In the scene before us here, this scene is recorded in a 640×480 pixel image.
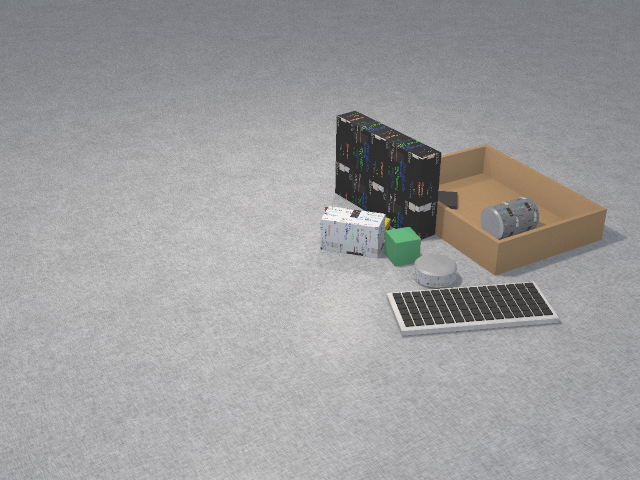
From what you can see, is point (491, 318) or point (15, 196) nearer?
point (491, 318)

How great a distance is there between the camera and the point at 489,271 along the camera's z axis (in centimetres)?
189.6

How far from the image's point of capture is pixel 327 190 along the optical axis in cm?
221.9

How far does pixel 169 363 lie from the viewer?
1.62 meters

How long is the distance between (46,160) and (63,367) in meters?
0.90

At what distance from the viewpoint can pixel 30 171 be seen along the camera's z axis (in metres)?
2.30

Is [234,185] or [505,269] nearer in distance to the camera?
[505,269]

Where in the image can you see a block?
(402, 246)

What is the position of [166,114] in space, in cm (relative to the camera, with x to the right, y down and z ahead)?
(-43.6, -35.6, 263.6)

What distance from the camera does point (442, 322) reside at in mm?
1706

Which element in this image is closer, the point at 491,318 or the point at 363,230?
the point at 491,318

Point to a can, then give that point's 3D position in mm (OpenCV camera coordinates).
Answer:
[435,271], at (227, 62, 1829)

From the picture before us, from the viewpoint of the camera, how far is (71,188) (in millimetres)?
2217

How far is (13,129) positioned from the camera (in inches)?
99.63

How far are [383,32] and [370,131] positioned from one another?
4.651 feet

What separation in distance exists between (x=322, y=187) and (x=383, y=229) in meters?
0.32

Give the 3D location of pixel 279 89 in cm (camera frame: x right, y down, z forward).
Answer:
(-12.3, -45.7, 282.2)

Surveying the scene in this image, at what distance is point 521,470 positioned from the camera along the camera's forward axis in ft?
4.58

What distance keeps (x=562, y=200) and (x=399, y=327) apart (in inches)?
23.63
